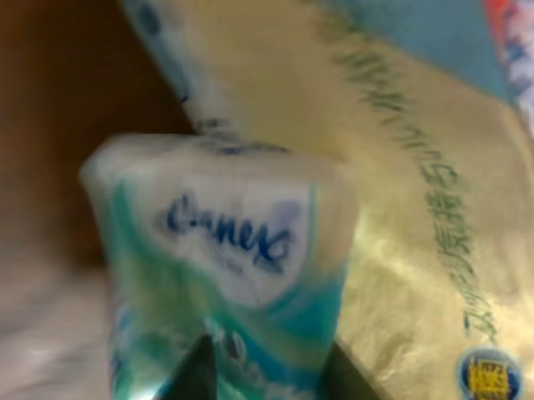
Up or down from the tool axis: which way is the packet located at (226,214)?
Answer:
Up.
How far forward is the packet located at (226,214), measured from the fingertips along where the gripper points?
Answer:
0.8 centimeters.
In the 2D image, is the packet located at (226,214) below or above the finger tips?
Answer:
Above.
